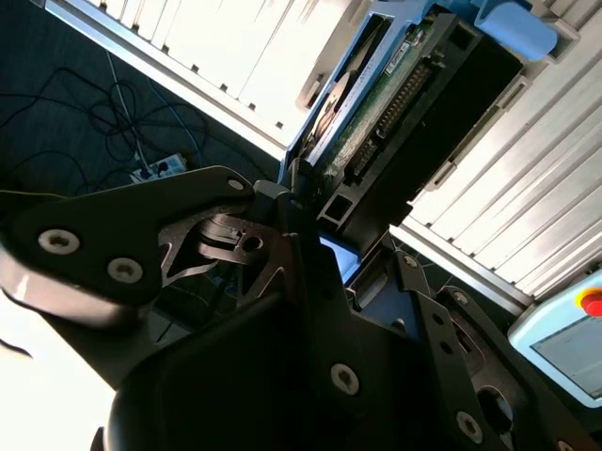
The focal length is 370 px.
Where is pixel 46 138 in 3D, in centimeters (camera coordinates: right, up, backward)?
(-97.1, 32.6, -141.1)

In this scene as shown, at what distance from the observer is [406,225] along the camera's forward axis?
0.51 meters

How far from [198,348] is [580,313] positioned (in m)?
0.60

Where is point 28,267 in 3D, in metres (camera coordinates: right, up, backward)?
(-0.044, -0.007, -0.060)

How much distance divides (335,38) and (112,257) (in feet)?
1.31

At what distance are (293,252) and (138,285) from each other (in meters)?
0.04

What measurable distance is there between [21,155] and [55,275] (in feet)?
5.75

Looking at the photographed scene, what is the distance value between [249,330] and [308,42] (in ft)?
1.34

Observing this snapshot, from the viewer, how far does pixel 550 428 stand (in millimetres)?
85

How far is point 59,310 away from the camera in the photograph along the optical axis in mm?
63

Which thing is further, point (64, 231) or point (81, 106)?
point (81, 106)

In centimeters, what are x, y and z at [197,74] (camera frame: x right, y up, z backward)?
(-12.4, 17.9, -44.5)

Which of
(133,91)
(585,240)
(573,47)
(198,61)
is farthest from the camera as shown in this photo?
(133,91)

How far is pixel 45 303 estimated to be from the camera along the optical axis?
6.2cm

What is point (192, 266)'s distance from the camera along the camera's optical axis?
11.3 centimetres

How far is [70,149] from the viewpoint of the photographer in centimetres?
143.1

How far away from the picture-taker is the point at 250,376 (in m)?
0.07

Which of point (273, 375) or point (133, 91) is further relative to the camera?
point (133, 91)

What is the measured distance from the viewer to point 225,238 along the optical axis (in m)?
0.11

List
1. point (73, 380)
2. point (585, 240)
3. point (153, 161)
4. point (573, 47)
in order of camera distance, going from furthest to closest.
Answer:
point (153, 161) → point (585, 240) → point (573, 47) → point (73, 380)

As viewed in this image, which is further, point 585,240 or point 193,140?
point 193,140

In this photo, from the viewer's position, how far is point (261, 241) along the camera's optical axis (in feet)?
0.38
